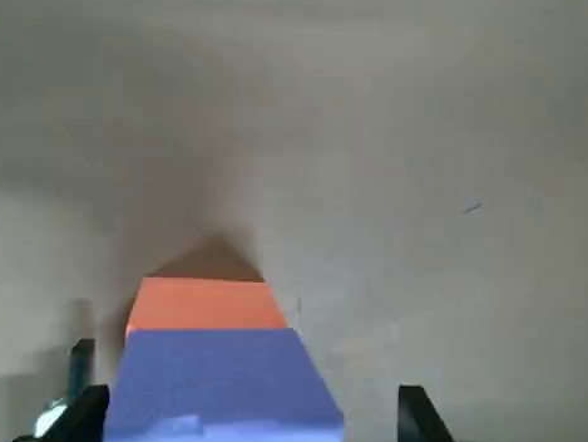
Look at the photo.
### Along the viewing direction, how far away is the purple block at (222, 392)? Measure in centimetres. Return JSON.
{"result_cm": 11.8}

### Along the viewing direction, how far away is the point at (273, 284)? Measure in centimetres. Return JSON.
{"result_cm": 24.3}

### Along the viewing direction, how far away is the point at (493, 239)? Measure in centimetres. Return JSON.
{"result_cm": 26.5}

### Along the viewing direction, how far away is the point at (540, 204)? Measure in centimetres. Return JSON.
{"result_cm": 26.8}

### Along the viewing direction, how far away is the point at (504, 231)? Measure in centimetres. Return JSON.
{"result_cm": 26.6}

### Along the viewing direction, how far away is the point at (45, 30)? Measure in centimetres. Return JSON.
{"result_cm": 20.2}

